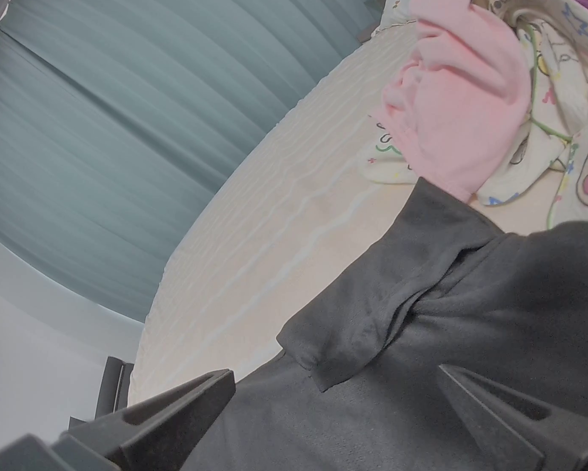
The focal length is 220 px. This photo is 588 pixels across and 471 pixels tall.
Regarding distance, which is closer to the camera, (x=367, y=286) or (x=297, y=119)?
(x=367, y=286)

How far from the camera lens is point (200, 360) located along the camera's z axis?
11.64 inches

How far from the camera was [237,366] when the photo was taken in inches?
8.57

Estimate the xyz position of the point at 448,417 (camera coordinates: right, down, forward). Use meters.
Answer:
(0.068, 0.082, 0.064)

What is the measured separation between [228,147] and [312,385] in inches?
54.86

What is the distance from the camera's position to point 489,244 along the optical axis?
80 millimetres

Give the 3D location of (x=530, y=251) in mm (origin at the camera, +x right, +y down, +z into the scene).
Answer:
(104, 4, 64)

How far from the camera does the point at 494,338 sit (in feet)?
0.220

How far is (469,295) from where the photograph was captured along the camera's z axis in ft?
0.255

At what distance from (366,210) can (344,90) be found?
0.458 m

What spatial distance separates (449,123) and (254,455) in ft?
0.952

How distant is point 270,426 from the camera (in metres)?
0.137

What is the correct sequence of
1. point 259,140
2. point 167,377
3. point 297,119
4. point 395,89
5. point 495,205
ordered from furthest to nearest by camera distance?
point 259,140 > point 297,119 > point 167,377 > point 395,89 > point 495,205

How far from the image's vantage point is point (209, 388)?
0.069m

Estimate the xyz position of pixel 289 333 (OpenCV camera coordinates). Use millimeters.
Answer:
(-4, 67, 143)

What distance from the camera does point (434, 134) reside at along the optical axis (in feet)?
0.416

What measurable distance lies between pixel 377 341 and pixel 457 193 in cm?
10.3

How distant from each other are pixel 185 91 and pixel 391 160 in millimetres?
1356

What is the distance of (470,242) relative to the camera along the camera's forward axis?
86 millimetres

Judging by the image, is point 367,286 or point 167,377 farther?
point 167,377

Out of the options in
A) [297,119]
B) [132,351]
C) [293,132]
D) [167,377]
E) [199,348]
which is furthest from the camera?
[132,351]

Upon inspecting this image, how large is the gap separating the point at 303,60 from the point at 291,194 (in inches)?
46.17

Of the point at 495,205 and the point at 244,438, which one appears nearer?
the point at 495,205
